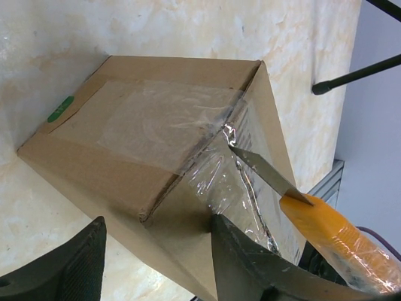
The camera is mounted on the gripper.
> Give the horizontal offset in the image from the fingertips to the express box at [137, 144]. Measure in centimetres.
1.0 cm left to line up with the express box at [137, 144].
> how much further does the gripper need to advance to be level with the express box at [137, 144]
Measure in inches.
1.0 in.
